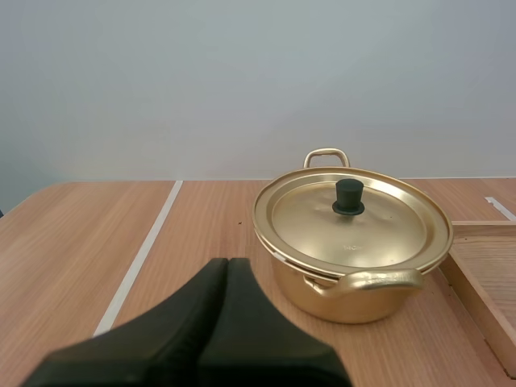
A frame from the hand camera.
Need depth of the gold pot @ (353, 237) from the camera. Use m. Around 0.25 m.
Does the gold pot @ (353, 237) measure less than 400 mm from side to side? Yep.
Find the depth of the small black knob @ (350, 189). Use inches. Around 10 in.
